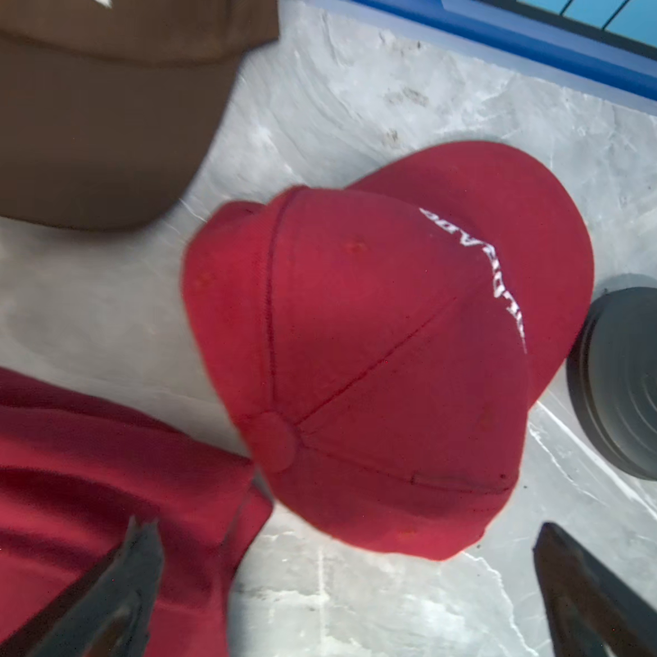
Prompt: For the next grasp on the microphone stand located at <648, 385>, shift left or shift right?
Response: Right for the microphone stand located at <648, 385>.

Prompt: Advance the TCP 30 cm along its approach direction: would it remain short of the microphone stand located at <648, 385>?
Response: No

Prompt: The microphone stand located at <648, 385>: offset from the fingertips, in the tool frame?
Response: Shift 18.0 cm to the right, 4.2 cm down and 12.8 cm forward.

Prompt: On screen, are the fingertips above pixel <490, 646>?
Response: Yes.

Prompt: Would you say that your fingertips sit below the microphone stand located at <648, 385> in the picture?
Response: Yes.

